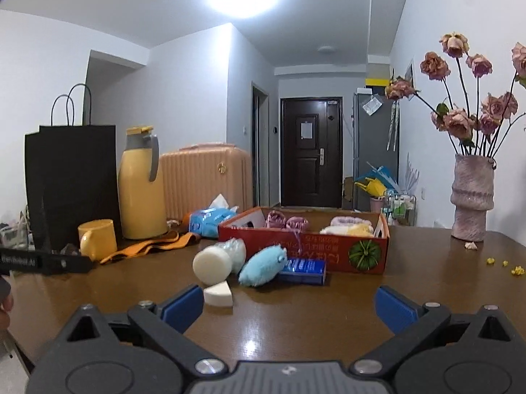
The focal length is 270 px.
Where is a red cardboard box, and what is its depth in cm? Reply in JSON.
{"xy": [308, 251], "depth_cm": 47.2}
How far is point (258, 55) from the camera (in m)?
3.521
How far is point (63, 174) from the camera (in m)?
0.447
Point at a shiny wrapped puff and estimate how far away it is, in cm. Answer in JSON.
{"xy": [235, 249], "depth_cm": 44.4}
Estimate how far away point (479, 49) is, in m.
0.712
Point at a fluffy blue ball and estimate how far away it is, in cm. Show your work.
Position in the image: (263, 265)
Edge pixels: (242, 285), (284, 248)
Apparent size = sqrt((284 - 242)**2 + (285 - 248)**2) = 56 px
Actual size ~ 9.0 cm
Depth = focal length * actual size / apparent size = 270 * 9.0 / 56 = 43.4 cm
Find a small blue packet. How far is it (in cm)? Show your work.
Position in the image: (303, 271)
Edge pixels: (282, 269), (325, 273)
Apparent size = sqrt((325 - 282)**2 + (273 - 269)**2) = 43 px
Actual size ~ 6.8 cm
Depth = focal length * actual size / apparent size = 270 * 6.8 / 43 = 42.7 cm
